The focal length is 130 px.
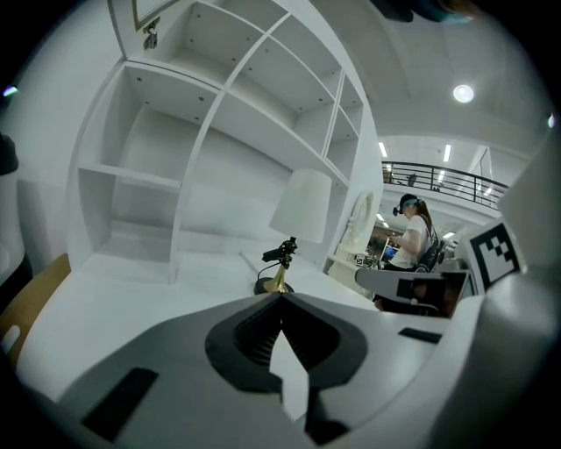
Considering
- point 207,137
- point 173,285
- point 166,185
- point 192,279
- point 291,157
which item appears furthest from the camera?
point 291,157

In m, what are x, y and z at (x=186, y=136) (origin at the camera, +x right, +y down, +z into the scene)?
(-0.470, -0.443, 0.502)

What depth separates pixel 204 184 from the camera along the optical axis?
2.081 ft

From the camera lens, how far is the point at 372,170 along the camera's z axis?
1942mm

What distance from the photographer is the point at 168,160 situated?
0.49m

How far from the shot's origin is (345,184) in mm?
864

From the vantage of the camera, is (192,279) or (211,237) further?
(211,237)

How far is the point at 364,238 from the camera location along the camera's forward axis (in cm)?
230.3

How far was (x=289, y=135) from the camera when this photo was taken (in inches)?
20.20

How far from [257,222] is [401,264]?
63.59 inches

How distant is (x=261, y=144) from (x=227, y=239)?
0.59 meters

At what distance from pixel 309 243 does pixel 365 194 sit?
4.608 feet

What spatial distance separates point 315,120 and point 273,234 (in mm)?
833

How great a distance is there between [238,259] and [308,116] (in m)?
1.04

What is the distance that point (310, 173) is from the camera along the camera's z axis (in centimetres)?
40.4

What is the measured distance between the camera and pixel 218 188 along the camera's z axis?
68.6cm

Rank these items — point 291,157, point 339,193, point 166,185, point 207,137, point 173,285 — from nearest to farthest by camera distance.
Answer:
point 166,185 → point 173,285 → point 207,137 → point 291,157 → point 339,193

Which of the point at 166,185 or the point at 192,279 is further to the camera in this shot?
the point at 192,279

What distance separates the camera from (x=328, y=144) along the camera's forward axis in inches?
24.58

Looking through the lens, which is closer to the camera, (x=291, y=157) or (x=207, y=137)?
(x=207, y=137)

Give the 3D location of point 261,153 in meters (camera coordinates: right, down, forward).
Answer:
(-0.122, -0.462, 0.779)

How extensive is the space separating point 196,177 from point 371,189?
233.3 cm

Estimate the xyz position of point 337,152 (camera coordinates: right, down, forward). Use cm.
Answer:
(46.7, -59.9, 95.4)
